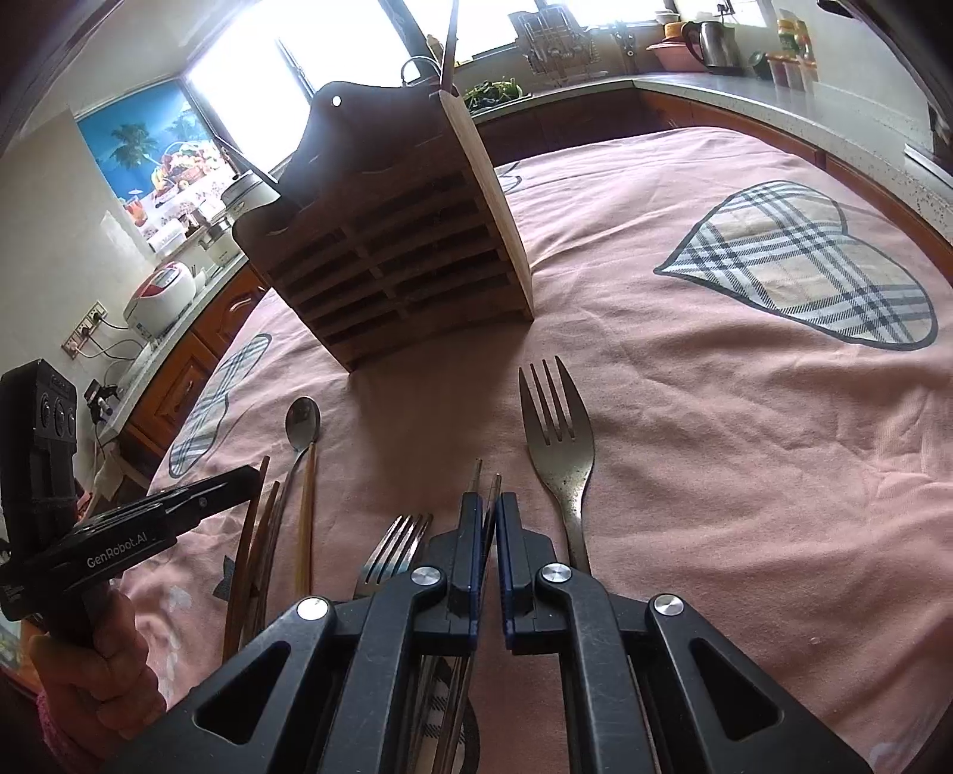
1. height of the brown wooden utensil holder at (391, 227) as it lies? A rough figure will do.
154mm
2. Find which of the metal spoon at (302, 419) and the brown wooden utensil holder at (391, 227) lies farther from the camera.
the metal spoon
